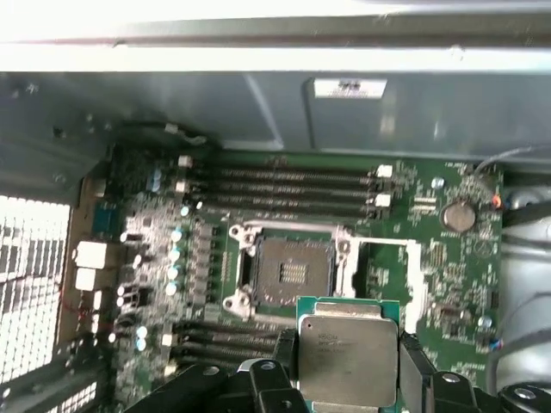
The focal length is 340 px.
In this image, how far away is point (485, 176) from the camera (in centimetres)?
23.6

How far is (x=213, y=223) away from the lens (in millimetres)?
264

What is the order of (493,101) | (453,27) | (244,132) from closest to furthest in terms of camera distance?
(453,27) < (493,101) < (244,132)

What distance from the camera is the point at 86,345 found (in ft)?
0.843

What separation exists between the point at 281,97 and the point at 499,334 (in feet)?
0.702

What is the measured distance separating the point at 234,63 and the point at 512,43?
8.7 centimetres

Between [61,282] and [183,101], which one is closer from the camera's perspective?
[183,101]

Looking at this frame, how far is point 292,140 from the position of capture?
0.232 metres

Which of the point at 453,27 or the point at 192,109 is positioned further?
the point at 192,109

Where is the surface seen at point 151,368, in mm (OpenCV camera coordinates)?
(-95, 121, 263)

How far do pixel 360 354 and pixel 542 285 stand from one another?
191mm

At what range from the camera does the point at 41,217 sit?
221 mm

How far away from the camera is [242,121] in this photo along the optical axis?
20.7 centimetres

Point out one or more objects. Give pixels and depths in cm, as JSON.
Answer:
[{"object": "cpu", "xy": [348, 360], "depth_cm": 12.9}, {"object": "motherboard", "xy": [431, 258], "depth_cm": 23.4}]

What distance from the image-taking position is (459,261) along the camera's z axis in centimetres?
23.3

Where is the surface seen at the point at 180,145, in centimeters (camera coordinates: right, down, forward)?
(-7.2, -5.2, 26.3)

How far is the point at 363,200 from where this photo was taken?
245mm

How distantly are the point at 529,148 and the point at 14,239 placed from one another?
0.315 meters
